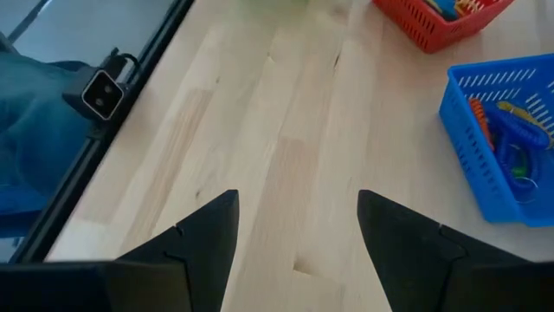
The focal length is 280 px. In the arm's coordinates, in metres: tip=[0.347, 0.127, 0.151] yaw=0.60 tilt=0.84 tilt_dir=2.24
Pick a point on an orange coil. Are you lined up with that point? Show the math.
Orange coil: at (476, 105)
Where the gripper would land if lowered straight down: (301, 258)
Offset right in the image ~ 0.165 m
Offset up in the image ~ 0.124 m
Image right, in the arm's axes = (cos(yaw), sin(yaw)) = (cos(0.60), sin(0.60)) = (0.825, 0.565)
Image up, in the arm's axes = (-sin(yaw), cos(yaw)) = (-0.565, 0.825)
Move = offset right * image right + offset up * image up = 0.165 * (0.825, 0.565) + 0.124 * (-0.565, 0.825) = (0.066, 0.196) m
Goal = tip + move = (0.347, 0.127) + (0.066, 0.196) = (0.413, 0.323) m
Length of the move = sqrt(0.066**2 + 0.196**2) = 0.207 m
Lined up (within 0.02 m)? 0.207 >= 0.02, so no
